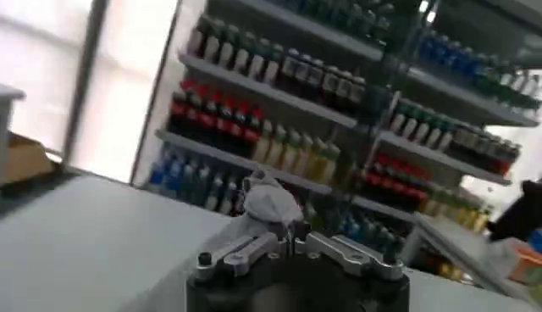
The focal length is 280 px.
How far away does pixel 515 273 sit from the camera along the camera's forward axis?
2.942 ft

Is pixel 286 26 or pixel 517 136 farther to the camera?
pixel 517 136

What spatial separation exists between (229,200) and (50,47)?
1.52 m

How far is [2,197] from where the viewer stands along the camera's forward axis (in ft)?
4.99

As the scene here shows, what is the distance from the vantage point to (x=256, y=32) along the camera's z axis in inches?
59.61

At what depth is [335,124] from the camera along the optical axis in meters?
1.70

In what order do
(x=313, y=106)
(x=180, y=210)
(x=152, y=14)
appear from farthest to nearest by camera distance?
(x=152, y=14)
(x=313, y=106)
(x=180, y=210)

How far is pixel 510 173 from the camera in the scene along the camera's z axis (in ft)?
5.18

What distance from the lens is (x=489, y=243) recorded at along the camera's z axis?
1.21 m

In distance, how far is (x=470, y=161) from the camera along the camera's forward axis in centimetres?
154.8

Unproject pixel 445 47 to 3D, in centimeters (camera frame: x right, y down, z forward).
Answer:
(87.8, -56.3, 139.8)

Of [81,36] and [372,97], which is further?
[81,36]

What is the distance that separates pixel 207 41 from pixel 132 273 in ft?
3.70

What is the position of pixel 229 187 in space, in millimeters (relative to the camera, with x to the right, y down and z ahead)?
(-204, 137, 1367)

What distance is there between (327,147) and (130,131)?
4.354ft

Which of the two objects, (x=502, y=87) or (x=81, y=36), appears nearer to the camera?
(x=502, y=87)

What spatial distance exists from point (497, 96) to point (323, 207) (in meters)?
1.12

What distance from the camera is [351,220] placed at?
1.52 metres

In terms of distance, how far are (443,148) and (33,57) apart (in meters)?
2.49

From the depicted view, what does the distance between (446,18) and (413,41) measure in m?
0.48

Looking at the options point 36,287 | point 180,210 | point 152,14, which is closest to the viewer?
point 36,287

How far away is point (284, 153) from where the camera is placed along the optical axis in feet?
4.49

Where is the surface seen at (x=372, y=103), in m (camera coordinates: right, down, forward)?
(0.471, -0.265, 1.308)
